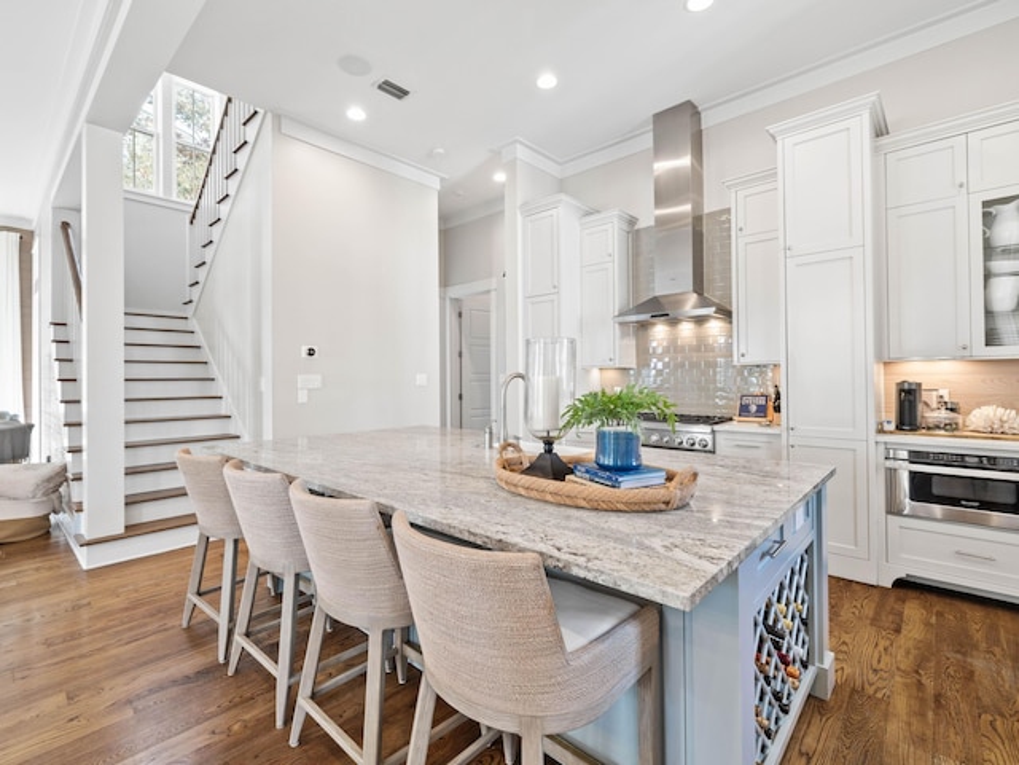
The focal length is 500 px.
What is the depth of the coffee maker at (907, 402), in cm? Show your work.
Edges: (909, 380), (908, 431)
Physical size: about 29.3 cm
Apparent size = sqrt((909 - 908)^2 + (431 - 380)^2) = 51 px
Depth = focal length * physical size / apparent size = 500 * 29.3 / 51 = 287.3 cm
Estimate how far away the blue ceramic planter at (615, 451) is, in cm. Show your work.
Edges: (595, 449), (640, 449)
Physical size: about 12.7 cm
Apparent size = 640 - 595 = 45 px
Depth = focal length * physical size / apparent size = 500 * 12.7 / 45 = 141.1 cm
